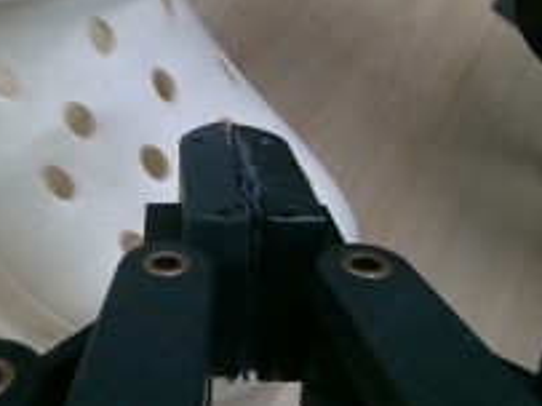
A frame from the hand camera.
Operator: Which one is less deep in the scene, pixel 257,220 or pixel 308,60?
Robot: pixel 257,220
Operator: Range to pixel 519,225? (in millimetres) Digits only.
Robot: 294
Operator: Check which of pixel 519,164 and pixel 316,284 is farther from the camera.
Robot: pixel 519,164
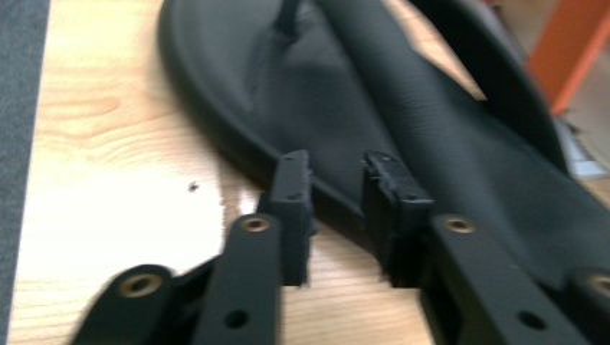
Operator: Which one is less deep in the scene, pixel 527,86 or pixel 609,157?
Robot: pixel 527,86
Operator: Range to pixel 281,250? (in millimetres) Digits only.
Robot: 71
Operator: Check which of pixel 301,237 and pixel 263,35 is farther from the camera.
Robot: pixel 263,35
